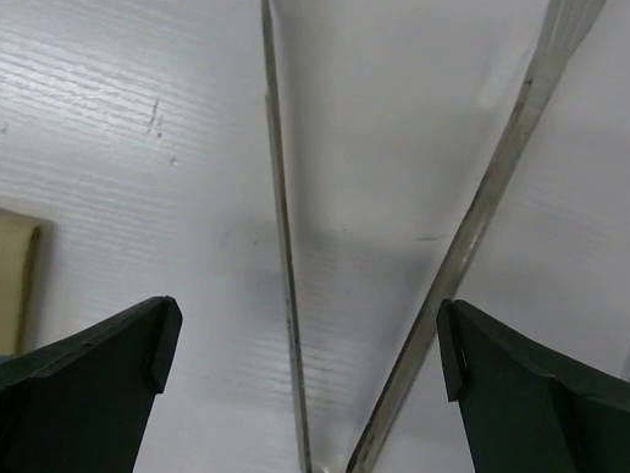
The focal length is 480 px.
Tell me the distance from the viewpoint to the point at (83, 407). Use centimeters. Just the number.
9.9
Distance from the point at (70, 315) to the point at (628, 97) (centimeters)? Just the number.
24.8
Can you tell how far the point at (70, 315) is from the camera (centimeters)? Just the number.
19.8
Give me the range from the camera to the point at (628, 97). Use centimeters. Just the number.
19.5
